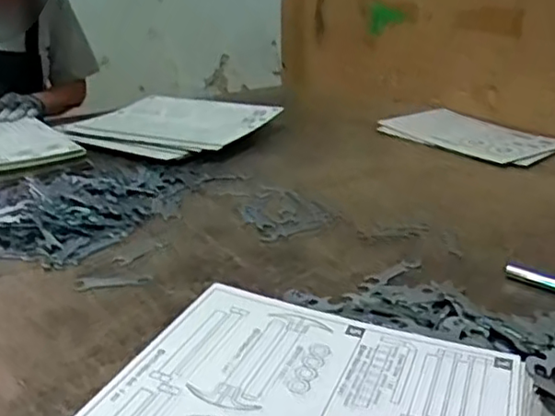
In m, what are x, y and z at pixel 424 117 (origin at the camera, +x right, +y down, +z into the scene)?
(0.355, -0.219, 1.488)

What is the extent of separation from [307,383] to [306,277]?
33.9 centimetres

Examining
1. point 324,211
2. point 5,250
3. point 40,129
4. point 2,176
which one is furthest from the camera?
point 40,129

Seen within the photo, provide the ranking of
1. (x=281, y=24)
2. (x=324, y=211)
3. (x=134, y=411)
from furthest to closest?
(x=281, y=24) > (x=324, y=211) > (x=134, y=411)

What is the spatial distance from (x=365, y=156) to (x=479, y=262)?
0.49 metres

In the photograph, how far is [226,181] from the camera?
44.61 inches

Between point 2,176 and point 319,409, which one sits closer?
point 319,409

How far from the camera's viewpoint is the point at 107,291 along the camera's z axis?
779 millimetres

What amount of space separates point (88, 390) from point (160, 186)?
552mm

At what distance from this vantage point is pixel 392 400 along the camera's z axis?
445 mm

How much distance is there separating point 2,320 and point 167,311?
18.3 cm

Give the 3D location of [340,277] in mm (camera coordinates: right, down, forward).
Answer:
(82, 91, 810)

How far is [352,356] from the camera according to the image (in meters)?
0.49

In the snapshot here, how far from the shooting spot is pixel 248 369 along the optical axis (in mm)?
473

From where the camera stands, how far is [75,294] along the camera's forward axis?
0.77 meters

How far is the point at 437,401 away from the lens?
0.44 m

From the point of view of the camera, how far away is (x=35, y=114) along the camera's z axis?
1.43 metres

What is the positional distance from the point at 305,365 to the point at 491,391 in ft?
0.47

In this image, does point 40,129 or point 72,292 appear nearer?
point 72,292

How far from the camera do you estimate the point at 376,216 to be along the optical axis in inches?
39.65

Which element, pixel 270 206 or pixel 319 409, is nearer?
pixel 319 409

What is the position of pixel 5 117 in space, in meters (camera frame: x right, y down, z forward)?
(-0.603, -0.201, 1.410)

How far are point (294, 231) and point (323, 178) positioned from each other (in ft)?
1.02
